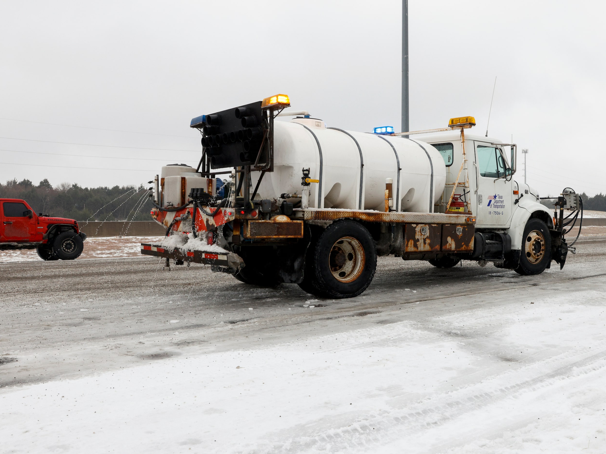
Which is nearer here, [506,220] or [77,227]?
[506,220]

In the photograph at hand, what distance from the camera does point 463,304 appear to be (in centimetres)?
748

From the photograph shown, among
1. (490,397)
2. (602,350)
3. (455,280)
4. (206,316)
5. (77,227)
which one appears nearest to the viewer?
(490,397)

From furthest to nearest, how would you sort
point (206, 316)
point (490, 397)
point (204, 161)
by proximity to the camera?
point (204, 161) → point (206, 316) → point (490, 397)

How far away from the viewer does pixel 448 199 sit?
9750 mm

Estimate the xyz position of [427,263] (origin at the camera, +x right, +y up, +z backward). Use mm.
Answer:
(3177, -923, -13757)

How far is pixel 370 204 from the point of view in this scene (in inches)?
335

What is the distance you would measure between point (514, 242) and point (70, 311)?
799 centimetres

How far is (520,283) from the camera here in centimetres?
969

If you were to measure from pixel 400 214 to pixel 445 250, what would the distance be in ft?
4.30

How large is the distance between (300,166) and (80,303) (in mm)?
3649

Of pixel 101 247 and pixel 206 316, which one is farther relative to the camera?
pixel 101 247

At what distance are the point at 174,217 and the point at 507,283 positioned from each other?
597cm

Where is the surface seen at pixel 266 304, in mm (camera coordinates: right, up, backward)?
(-509, -1080, -7459)

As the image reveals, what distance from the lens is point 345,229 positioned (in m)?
7.72

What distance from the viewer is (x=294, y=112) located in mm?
7901

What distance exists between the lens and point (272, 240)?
7.19 metres

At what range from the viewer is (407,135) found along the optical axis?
37.3 ft

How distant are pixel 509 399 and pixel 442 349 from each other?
127 cm

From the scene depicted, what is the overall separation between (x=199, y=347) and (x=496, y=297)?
4899 mm

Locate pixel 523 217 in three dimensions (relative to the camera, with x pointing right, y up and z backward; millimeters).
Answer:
(4321, 178, -10583)

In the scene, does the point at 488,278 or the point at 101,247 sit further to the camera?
the point at 101,247

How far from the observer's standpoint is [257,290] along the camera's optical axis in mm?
8734
